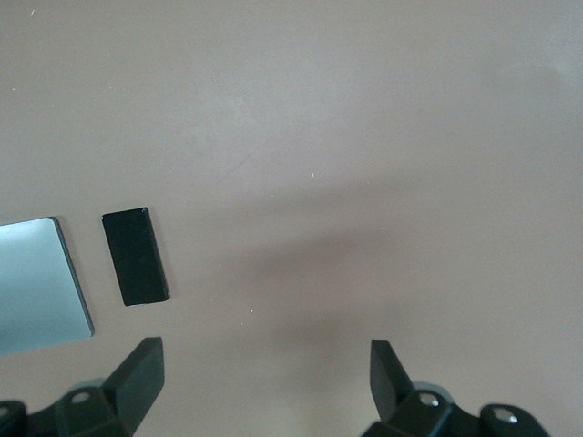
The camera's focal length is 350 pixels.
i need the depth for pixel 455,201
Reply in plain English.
Close to 58.1 cm.

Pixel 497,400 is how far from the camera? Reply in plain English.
Looks like 65.8 cm.

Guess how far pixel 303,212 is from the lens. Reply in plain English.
Somewhere near 57.3 cm.

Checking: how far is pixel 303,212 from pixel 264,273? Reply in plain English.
They're about 12.2 cm apart.

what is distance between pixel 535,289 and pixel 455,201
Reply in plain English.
Estimated: 22.3 cm.

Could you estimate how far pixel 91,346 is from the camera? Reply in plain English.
It's 60.2 cm away.

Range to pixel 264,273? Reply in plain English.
Depth: 59.0 cm.

